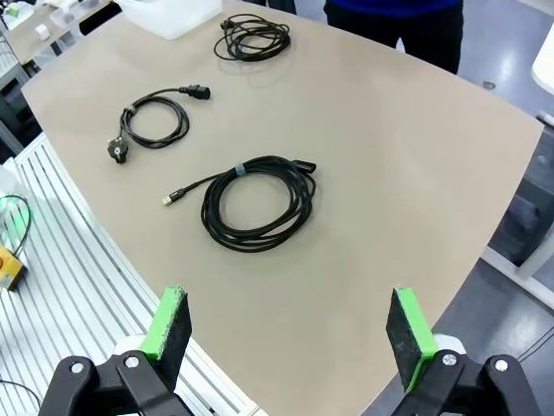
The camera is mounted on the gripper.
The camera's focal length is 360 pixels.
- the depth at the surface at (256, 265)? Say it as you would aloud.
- forty-four centimetres
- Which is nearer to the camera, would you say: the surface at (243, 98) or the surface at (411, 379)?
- the surface at (411, 379)
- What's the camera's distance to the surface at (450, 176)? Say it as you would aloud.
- forty-six centimetres
